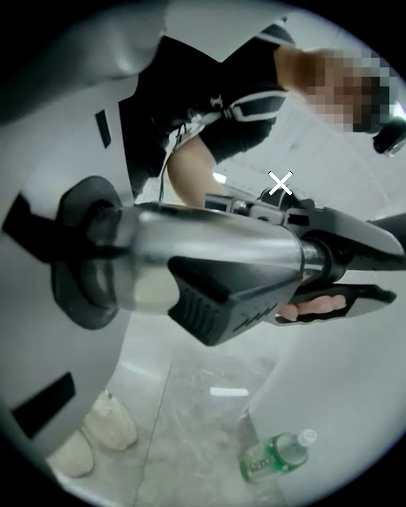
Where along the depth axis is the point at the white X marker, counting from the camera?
7.8 ft.
